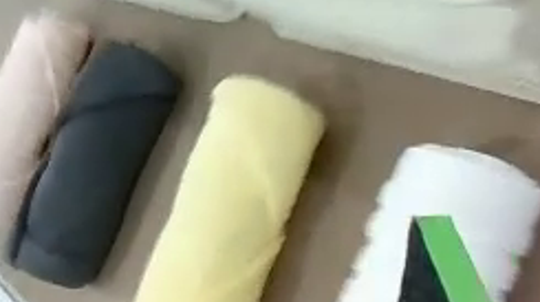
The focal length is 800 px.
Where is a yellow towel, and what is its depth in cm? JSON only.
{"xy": [221, 241], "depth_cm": 49.6}
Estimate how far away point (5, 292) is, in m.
1.005
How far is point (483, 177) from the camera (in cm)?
37.7
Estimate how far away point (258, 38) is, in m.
0.634
